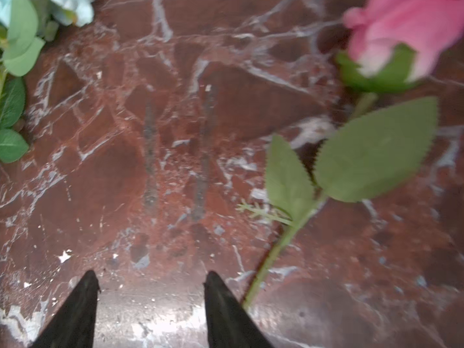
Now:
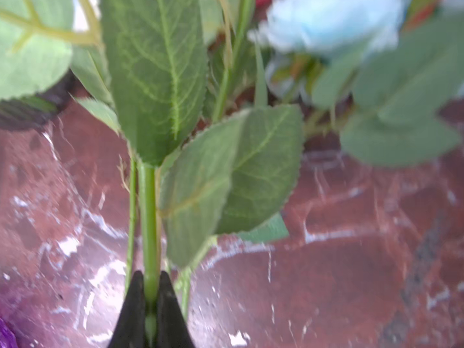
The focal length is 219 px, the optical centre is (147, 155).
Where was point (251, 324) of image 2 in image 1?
[69, 239]
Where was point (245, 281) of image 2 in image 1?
[56, 209]
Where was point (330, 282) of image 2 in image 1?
[105, 181]
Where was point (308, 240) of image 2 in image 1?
[83, 158]
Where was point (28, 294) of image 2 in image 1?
out of view
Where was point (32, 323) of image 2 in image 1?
out of view
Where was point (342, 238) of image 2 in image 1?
[102, 147]
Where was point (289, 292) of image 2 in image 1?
[84, 202]
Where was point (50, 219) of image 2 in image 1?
out of view
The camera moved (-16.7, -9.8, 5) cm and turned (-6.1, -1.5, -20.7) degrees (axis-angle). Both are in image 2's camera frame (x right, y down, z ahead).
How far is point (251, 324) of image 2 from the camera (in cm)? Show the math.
In image 1: (69, 239)
Lens distortion: small, but non-square pixels can throw off triangulation
Estimated depth ≈ 16.7 cm
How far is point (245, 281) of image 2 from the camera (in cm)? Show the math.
In image 1: (56, 209)
Lens distortion: small, but non-square pixels can throw off triangulation
Estimated depth ≈ 17.0 cm
